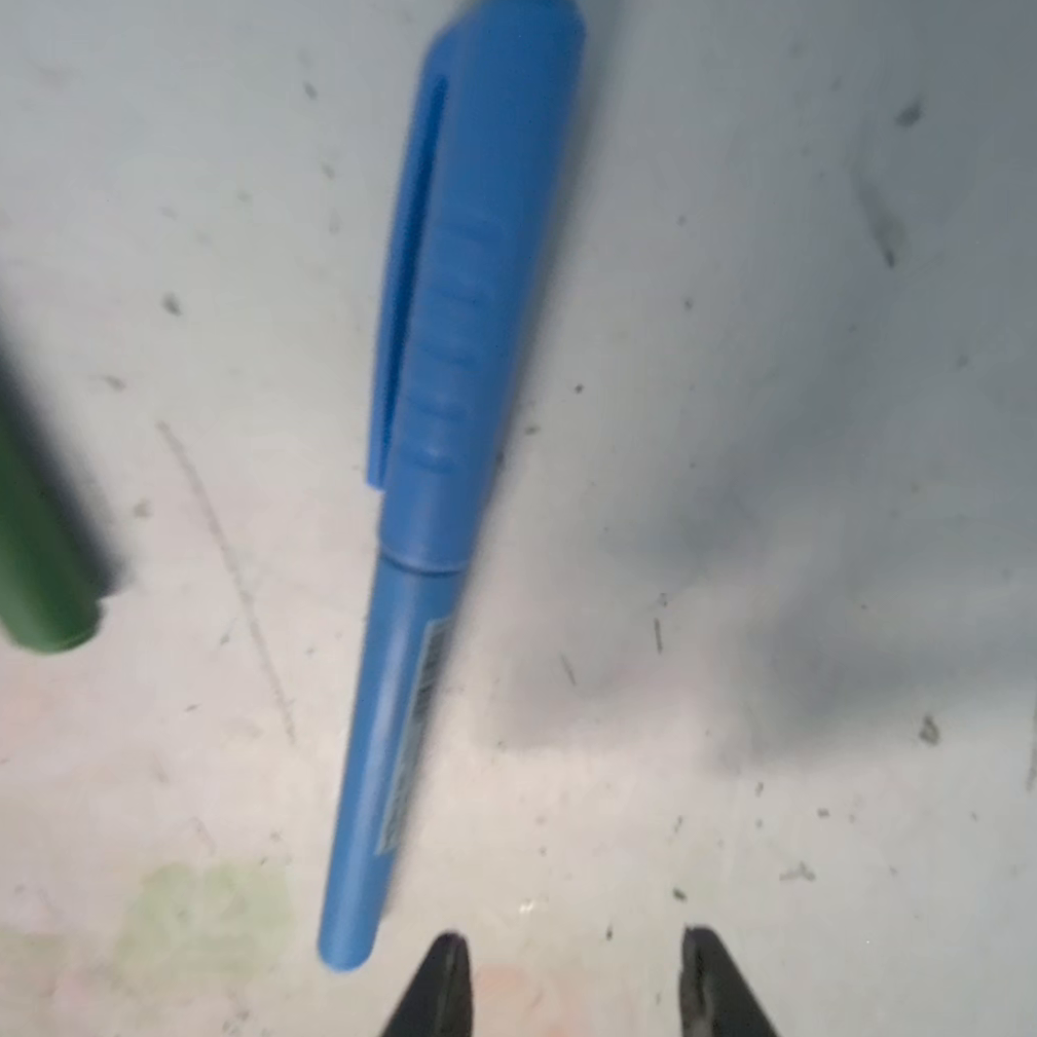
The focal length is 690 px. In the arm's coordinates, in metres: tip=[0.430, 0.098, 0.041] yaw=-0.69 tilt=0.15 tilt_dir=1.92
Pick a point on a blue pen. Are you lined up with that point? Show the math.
Blue pen: at (497, 83)
Spot straight below the gripper: (577, 830)
Error right in the image ≈ -0.007 m
Error up in the image ≈ 0.098 m
Image right, in the arm's axes = (cos(yaw), sin(yaw)) = (cos(-0.69), sin(-0.69)) = (0.771, -0.637)
Image up, in the arm's axes = (-sin(yaw), cos(yaw)) = (0.637, 0.771)
Move = error right × image right + error up × image up = -0.007 × (0.771, -0.637) + 0.098 × (0.637, 0.771) = (0.057, 0.080) m
Goal = tip + move = (0.430, 0.098) + (0.057, 0.080) = (0.487, 0.178) m
Distance to move = √(0.057² + 0.080²) = 0.098 m
Lined up (within 0.02 m)? 0.098 ≥ 0.02, so no
